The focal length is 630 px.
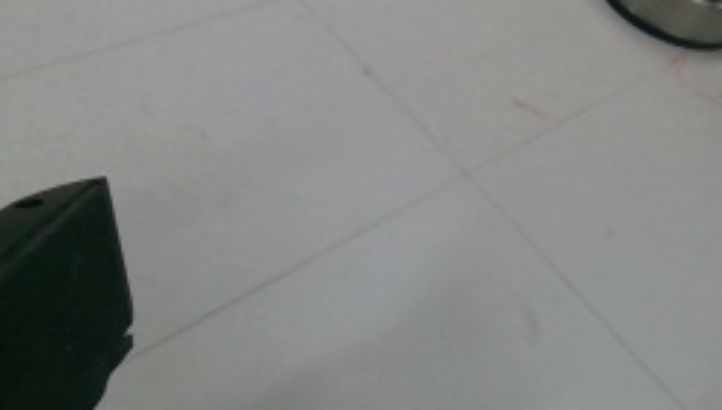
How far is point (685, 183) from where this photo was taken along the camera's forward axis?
8.23 inches

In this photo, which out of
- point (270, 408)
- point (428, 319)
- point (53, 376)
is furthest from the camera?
point (428, 319)

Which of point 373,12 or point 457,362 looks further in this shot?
point 373,12

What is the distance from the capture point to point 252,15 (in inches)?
8.53

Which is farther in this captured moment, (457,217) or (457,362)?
(457,217)

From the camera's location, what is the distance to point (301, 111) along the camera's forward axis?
7.71 inches

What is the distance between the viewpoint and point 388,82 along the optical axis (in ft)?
0.692

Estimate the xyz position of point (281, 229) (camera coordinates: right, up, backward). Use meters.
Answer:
(-0.021, -0.007, -0.169)

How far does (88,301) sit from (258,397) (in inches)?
2.85

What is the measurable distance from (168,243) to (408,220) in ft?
0.211

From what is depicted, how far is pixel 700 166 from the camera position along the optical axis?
0.708 feet

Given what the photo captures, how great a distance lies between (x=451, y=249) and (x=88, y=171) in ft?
0.324

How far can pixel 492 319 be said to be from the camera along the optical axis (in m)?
0.163

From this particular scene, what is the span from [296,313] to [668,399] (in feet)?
0.330

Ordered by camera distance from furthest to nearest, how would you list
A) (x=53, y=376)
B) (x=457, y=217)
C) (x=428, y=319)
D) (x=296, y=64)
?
(x=296, y=64) → (x=457, y=217) → (x=428, y=319) → (x=53, y=376)

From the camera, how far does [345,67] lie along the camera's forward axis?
211 mm

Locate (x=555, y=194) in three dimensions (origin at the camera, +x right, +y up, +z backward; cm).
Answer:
(6.1, 0.3, -19.4)

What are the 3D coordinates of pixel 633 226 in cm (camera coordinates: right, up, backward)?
(8.6, -0.7, -19.3)

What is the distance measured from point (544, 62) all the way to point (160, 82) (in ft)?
0.439

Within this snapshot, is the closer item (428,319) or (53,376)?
(53,376)

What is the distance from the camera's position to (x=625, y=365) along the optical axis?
0.530 ft

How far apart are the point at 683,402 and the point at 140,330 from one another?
139 millimetres

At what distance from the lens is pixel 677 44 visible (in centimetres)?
25.6
